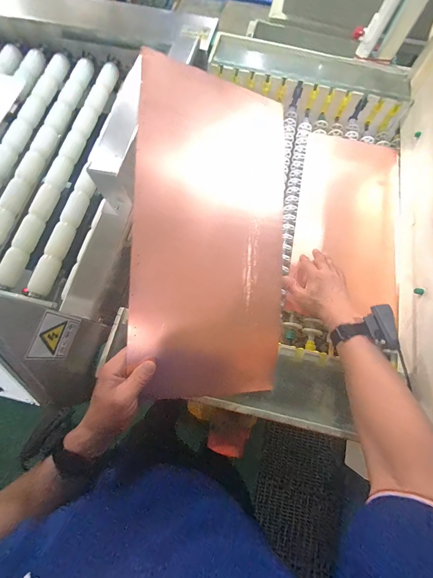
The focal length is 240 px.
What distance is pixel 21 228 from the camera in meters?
0.58

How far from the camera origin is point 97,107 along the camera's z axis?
0.71 m

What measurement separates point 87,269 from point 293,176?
21.80 inches

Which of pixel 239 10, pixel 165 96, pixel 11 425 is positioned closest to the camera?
pixel 165 96

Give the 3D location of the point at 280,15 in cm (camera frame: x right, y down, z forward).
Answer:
(36.7, -157.3, 138.9)

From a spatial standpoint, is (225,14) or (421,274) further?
(225,14)

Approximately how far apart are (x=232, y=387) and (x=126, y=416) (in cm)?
17.5

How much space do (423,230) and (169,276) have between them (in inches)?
20.73

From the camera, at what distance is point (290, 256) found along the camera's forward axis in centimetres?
56.9

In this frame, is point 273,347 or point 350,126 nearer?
point 273,347

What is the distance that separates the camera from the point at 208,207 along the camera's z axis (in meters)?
0.38

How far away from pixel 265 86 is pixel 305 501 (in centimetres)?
94.2

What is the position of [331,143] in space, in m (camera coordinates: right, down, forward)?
(0.322, -0.408, 0.677)

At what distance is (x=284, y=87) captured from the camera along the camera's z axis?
663mm

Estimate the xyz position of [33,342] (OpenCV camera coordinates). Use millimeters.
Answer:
(-215, 62, 285)

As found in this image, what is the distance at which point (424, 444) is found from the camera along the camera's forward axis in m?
0.28

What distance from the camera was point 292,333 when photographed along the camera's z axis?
0.53 meters

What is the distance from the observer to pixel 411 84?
642 mm

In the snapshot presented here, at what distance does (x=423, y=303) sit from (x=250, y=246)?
34.6 cm

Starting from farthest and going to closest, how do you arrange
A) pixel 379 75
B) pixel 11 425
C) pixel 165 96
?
1. pixel 11 425
2. pixel 379 75
3. pixel 165 96

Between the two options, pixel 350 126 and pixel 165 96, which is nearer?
pixel 165 96

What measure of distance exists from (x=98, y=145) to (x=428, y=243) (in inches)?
25.90

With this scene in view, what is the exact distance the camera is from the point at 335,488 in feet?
1.21
